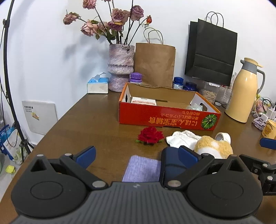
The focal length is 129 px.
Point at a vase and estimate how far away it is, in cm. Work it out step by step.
Pixel: (121, 67)
Opposite edges: (107, 67), (133, 68)
Apparent span = √((133 − 107)² + (68 − 67)²) = 26 px
Real span ≈ 12.2 cm
Depth = focal length × real span ÷ apparent span = 129 × 12.2 ÷ 26 = 60.5 cm
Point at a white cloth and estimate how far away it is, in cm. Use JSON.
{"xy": [183, 139], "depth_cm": 31.3}
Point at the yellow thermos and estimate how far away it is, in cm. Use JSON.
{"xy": [243, 93], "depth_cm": 43.1}
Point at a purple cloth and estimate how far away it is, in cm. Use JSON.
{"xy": [143, 169], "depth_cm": 22.8}
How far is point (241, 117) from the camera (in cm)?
46.3
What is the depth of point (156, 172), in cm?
22.2
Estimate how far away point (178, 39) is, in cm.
59.1
